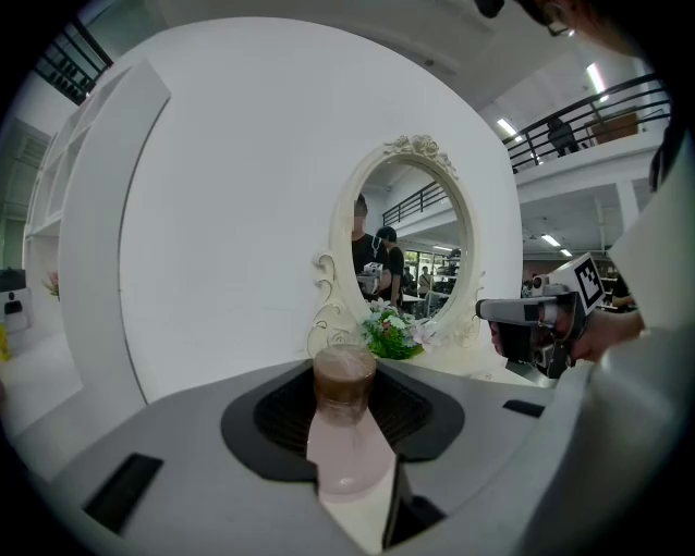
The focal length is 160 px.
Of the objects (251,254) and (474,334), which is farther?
(474,334)

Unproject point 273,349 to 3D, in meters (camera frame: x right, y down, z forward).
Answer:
(-0.212, 0.208, 0.429)

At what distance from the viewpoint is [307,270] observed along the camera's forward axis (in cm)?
43.8

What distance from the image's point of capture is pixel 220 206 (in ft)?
1.240

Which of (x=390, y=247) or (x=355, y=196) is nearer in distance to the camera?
(x=355, y=196)

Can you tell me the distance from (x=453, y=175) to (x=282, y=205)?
0.585m

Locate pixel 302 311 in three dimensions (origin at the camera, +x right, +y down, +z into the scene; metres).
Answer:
(-0.125, 0.094, 0.441)

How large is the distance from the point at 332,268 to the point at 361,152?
1.198 ft

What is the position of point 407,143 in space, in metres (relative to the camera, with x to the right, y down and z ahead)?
(0.194, -0.431, 0.421)

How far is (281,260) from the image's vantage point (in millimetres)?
424

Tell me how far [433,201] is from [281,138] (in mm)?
535

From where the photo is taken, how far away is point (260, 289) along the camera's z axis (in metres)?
0.417

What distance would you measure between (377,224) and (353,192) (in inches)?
4.66

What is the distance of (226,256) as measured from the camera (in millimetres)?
393

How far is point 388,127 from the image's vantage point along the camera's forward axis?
0.433 meters

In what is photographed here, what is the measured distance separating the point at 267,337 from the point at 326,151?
1.869ft

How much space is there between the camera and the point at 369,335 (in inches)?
15.54

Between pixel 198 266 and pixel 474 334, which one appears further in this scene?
pixel 474 334

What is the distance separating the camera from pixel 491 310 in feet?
0.531

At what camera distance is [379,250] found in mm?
477

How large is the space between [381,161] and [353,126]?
0.164 metres
